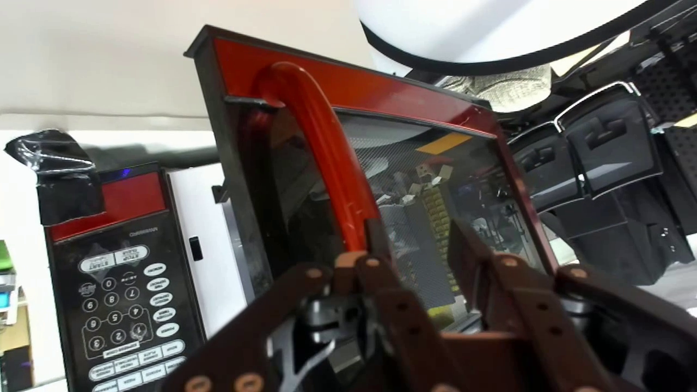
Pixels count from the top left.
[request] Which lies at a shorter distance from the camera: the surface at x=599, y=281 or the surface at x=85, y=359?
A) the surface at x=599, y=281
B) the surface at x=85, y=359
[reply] A
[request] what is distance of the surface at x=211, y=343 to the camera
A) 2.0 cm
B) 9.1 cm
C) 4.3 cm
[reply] B
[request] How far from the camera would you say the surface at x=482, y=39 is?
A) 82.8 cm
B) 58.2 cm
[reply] A
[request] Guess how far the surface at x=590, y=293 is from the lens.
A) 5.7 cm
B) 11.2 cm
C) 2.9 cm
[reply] B
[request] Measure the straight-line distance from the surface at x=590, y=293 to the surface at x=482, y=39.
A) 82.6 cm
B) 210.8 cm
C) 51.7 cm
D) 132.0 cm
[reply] A
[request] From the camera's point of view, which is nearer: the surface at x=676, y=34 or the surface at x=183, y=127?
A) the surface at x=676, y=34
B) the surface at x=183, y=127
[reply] B
